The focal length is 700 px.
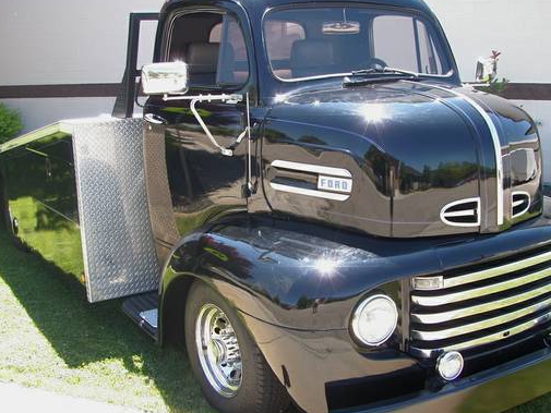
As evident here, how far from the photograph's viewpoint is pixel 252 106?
12.4 ft

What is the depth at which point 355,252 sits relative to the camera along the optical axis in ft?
10.00

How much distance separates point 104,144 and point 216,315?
1662 millimetres

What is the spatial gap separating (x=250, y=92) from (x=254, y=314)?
132cm

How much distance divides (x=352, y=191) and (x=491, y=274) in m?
0.72

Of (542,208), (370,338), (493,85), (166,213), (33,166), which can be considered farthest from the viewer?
(493,85)

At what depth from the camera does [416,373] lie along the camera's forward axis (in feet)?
9.69

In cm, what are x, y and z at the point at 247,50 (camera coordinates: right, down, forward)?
(-16, -86, 387)

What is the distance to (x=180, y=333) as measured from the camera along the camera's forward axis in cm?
405

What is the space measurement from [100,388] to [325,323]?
1803mm

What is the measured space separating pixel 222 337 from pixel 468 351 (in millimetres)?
1239

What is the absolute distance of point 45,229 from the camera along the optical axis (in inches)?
217

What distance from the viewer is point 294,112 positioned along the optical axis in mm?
3539

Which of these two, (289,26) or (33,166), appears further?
(33,166)

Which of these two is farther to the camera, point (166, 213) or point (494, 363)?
point (166, 213)

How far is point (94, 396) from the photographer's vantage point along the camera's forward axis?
13.0 ft

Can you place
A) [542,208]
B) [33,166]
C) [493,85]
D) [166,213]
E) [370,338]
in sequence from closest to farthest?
[370,338]
[542,208]
[166,213]
[33,166]
[493,85]

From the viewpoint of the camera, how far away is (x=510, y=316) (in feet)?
10.5

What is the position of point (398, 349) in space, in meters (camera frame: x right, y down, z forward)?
(0.53, 0.61, 2.98)

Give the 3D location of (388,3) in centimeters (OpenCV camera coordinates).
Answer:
(71, -126, 437)

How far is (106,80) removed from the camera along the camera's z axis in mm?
13020

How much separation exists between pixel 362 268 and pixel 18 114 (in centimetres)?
1243

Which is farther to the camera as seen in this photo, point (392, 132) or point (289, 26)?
point (289, 26)
